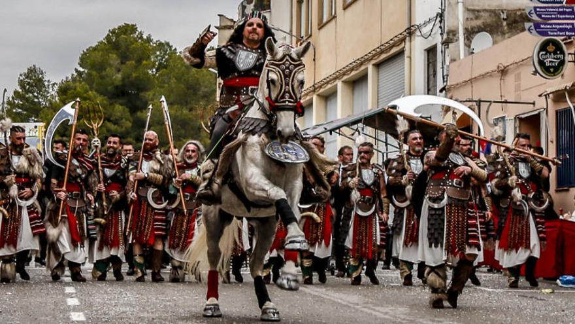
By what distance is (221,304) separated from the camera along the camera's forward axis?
12516mm

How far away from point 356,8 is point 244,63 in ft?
86.1

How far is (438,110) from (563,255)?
10.6m

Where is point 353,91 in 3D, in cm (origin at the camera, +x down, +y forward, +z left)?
(-235, 3925, -223)

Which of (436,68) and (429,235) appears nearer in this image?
(429,235)

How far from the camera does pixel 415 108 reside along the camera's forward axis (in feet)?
56.6

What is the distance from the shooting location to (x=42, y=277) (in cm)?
1816

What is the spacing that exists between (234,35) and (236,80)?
514 millimetres

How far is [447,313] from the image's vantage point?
471 inches

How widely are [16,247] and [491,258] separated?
29.0ft

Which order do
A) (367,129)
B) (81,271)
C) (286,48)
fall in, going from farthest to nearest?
(367,129) → (81,271) → (286,48)

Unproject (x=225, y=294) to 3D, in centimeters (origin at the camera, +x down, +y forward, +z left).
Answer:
(161, 1414, 76)

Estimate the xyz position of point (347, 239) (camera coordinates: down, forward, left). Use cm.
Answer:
(118, 1770, -91)

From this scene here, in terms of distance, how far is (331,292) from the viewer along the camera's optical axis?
49.9 ft

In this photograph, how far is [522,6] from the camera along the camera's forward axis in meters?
28.7

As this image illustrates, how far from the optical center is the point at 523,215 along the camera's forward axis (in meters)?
17.2

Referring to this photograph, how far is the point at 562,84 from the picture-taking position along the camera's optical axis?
70.8ft

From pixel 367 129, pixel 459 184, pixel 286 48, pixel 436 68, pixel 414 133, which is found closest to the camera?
pixel 286 48

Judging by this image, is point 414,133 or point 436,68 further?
point 436,68

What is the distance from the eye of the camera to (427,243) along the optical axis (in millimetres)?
12656

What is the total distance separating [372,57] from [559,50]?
15.5 m

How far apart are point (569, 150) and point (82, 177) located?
9522mm
